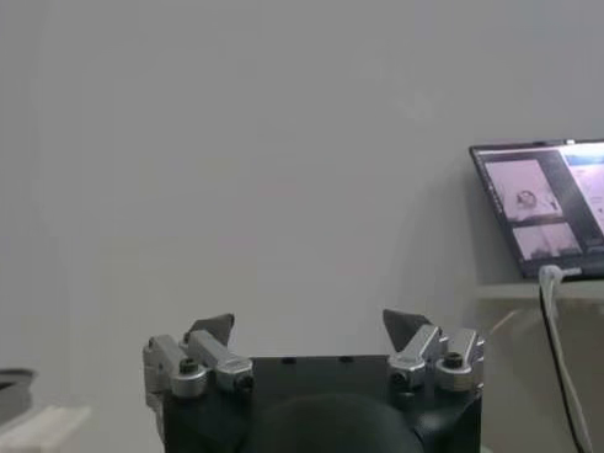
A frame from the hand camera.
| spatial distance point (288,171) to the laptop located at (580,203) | 51.5 centimetres |
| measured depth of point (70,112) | 62.3 centimetres |
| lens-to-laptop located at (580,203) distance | 71.1 centimetres |
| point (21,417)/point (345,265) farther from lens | point (345,265) |
